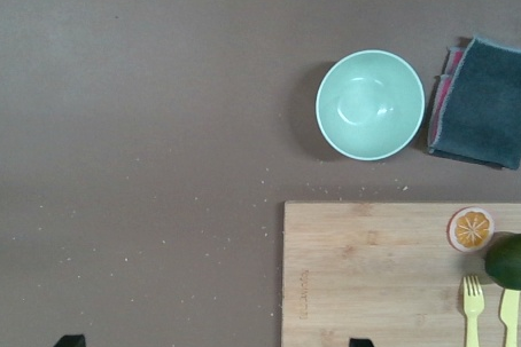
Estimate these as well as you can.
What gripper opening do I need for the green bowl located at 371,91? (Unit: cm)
11.7 cm

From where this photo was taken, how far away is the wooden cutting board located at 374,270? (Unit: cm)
55.9 cm

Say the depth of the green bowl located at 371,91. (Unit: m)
0.514 m

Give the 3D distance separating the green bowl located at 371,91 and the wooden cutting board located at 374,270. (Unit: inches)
8.8 in

